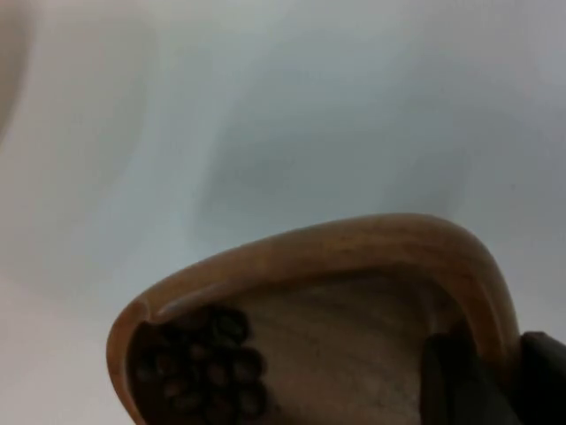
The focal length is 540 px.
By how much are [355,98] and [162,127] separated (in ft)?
0.265

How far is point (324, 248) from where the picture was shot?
11.1 centimetres

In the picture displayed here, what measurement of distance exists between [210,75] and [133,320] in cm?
12.4

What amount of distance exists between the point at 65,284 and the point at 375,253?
171 millimetres

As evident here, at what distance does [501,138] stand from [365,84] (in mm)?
56

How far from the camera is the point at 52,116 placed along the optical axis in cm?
23.3

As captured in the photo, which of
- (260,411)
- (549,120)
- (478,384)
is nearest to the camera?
(478,384)

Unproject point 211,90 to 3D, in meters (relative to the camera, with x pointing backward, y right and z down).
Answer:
(-0.222, -0.029, -0.056)

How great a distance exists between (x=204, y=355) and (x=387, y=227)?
59 mm

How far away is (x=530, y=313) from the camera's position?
0.677ft

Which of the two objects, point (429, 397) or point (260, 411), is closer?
point (429, 397)

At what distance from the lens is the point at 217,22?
8.71 inches

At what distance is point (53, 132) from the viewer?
23.3cm

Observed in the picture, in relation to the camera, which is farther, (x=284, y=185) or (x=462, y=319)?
(x=284, y=185)

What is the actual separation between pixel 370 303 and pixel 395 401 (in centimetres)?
3.0

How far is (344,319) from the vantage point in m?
0.130

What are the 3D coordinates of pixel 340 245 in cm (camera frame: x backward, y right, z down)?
(-11.0, 1.2, 0.4)

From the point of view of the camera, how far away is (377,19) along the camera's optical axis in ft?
0.695

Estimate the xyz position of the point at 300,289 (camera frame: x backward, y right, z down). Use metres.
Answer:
(-0.129, 0.004, 0.015)

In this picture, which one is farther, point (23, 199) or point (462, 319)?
point (23, 199)

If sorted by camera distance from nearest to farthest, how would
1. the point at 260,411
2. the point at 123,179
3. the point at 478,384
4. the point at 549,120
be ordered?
the point at 478,384 < the point at 260,411 < the point at 549,120 < the point at 123,179

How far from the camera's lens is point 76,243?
0.766 feet

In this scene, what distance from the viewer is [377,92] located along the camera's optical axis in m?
0.212
